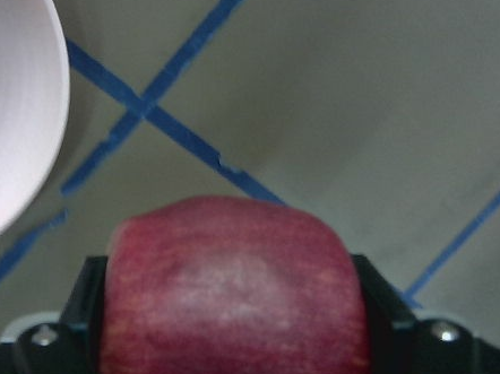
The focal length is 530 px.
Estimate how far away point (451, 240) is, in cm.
36.3
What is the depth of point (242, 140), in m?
0.294
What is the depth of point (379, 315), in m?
0.121
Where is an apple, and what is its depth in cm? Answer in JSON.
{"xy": [235, 324], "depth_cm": 11.0}
